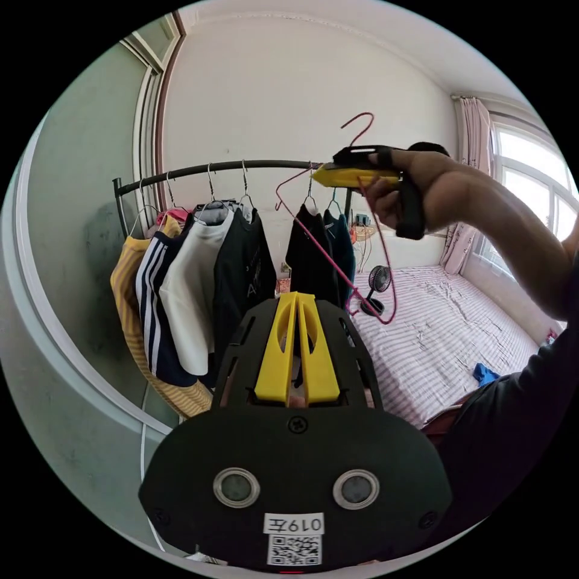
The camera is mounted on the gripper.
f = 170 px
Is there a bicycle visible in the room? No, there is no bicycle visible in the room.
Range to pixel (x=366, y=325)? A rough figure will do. 116 cm
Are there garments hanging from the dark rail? Yes, there are.
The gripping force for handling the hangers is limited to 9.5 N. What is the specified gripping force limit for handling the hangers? 9.5 N.
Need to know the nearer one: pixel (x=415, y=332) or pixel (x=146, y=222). Pixel (x=146, y=222)
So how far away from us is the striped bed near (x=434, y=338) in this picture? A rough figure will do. 99 cm
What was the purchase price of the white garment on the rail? The photo cannot show its price.
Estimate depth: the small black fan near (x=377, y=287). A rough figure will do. 114 cm
